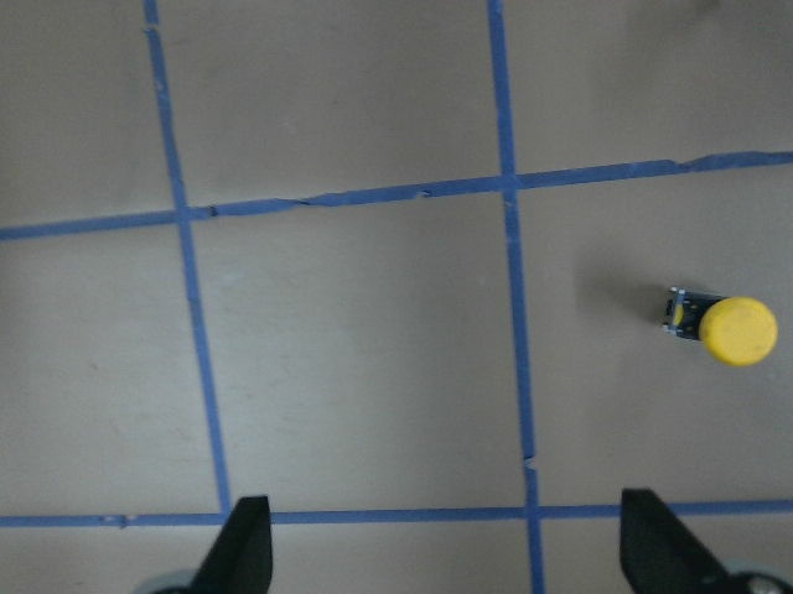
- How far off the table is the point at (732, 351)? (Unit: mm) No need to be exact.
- 77 mm.
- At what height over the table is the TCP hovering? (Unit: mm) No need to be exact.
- 257 mm.
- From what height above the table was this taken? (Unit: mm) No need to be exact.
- 407 mm.
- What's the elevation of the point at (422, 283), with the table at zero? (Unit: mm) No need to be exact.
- 0 mm.
